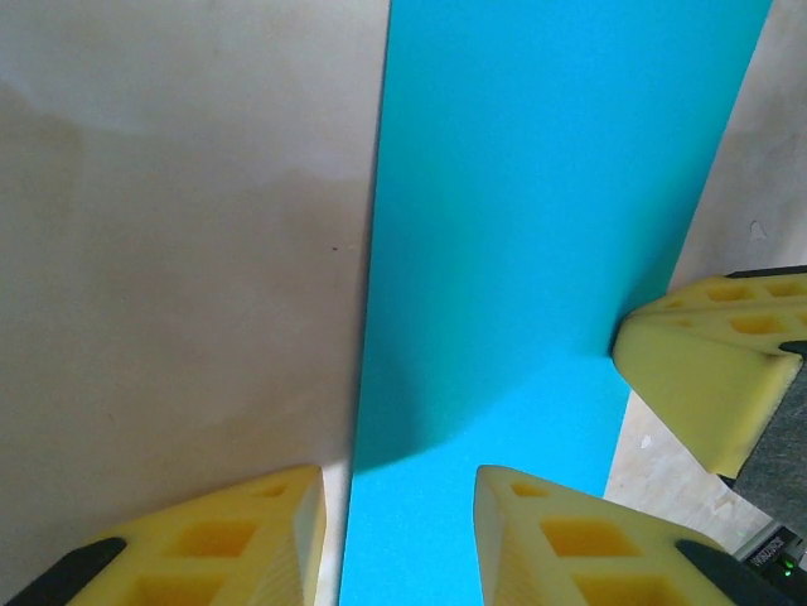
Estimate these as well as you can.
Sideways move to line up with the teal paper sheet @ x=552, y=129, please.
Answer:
The arm's lateral step to align the jaws with the teal paper sheet @ x=552, y=129 is 0.029m to the right.
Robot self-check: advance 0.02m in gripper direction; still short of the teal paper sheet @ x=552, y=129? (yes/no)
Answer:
yes
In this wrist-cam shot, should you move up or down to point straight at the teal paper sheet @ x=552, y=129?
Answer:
For pointing at the teal paper sheet @ x=552, y=129, the required shift in the wrist image is up.
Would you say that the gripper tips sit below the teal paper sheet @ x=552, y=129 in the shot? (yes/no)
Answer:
Yes.
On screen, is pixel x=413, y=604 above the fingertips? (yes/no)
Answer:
No.
